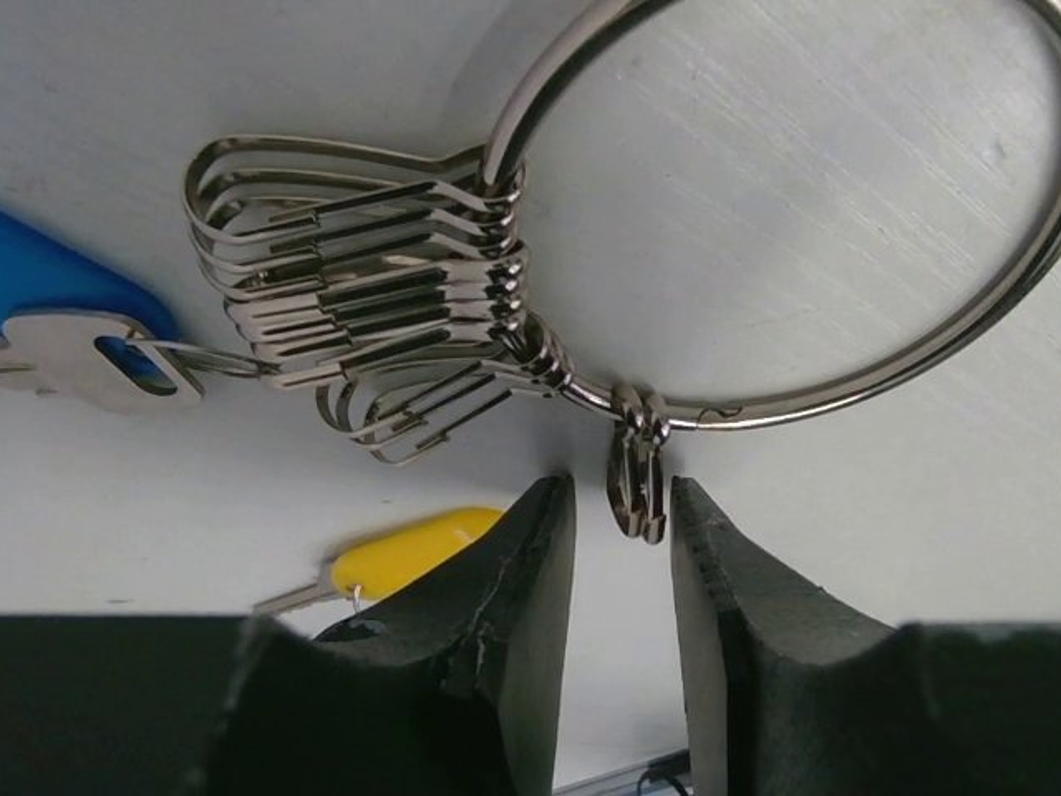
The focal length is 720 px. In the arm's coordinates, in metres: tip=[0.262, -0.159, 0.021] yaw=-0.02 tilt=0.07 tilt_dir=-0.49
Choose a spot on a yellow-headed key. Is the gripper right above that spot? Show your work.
Yellow-headed key: at (382, 564)
Where the gripper would land: (620, 494)
Offset right in the image ≈ -0.055 m
Offset up in the image ≈ -0.026 m
Image right, in the arm's axes = (cos(yaw), sin(yaw)) = (cos(-0.02), sin(-0.02)) = (1.000, -0.020)
Image up, in the arm's axes = (-sin(yaw), cos(yaw)) = (0.020, 1.000)
Move = offset right × image right + offset up × image up = -0.055 × (1.000, -0.020) + (-0.026) × (0.020, 1.000) = (-0.056, -0.025) m
Goal = tip + move = (0.262, -0.159) + (-0.056, -0.025) = (0.206, -0.184) m
Distance to move = √((-0.056)² + (-0.025)²) = 0.061 m
Lined up (within 0.02 m)? 0.061 ≥ 0.02, so no
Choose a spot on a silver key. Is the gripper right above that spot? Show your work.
Silver key: at (48, 360)
Where the gripper would land: (620, 494)
Offset right in the image ≈ -0.085 m
Offset up in the image ≈ 0.049 m
Image right, in the arm's axes = (cos(yaw), sin(yaw)) = (cos(-0.02), sin(-0.02)) = (1.000, -0.020)
Image up, in the arm's axes = (-sin(yaw), cos(yaw)) = (0.020, 1.000)
Move = offset right × image right + offset up × image up = -0.085 × (1.000, -0.020) + 0.049 × (0.020, 1.000) = (-0.084, 0.051) m
Goal = tip + move = (0.262, -0.159) + (-0.084, 0.051) = (0.178, -0.108) m
Distance to move = √((-0.084)² + 0.051²) = 0.098 m
Lined up (within 0.02 m)? 0.098 ≥ 0.02, so no
